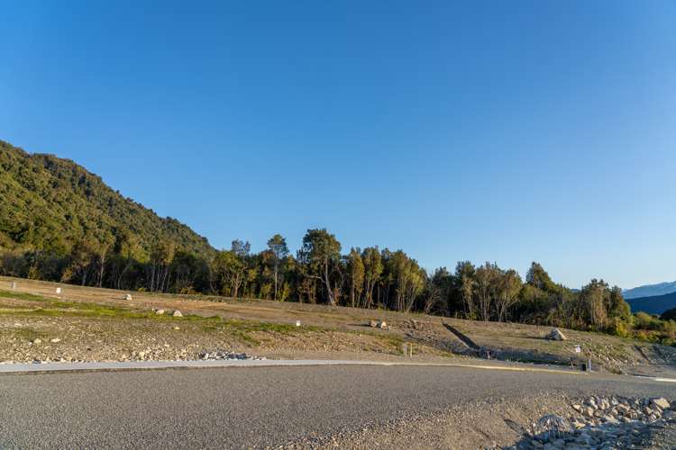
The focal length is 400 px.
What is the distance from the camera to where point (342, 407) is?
9.20 meters

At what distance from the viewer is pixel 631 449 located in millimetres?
8727

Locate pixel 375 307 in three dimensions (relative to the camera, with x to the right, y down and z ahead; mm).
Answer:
(6644, 14649, 70750)

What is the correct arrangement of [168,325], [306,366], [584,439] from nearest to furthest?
[584,439], [306,366], [168,325]

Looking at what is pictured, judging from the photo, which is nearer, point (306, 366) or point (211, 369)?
point (211, 369)

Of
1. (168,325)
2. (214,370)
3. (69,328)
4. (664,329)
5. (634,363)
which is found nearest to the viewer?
(214,370)

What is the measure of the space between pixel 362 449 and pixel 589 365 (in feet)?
87.1

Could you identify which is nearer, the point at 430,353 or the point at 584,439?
the point at 584,439

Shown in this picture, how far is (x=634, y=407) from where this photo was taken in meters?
15.6

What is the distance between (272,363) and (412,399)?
5.63 metres

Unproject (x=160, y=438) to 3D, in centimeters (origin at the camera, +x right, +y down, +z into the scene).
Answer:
(-281, 339, 631)

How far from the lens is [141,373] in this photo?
11.0 metres

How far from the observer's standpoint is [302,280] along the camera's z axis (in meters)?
70.9

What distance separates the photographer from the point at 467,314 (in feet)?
215

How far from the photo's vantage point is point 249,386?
10.5 m

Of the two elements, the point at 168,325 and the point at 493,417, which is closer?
the point at 493,417

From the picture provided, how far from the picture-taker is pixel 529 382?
16547mm

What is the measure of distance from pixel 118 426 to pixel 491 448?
7338 millimetres

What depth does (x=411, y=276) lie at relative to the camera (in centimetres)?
6525

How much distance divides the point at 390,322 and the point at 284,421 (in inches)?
1500

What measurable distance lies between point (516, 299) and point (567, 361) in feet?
102

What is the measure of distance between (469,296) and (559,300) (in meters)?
14.5

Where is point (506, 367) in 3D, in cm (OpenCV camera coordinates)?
(903, 767, 2139)
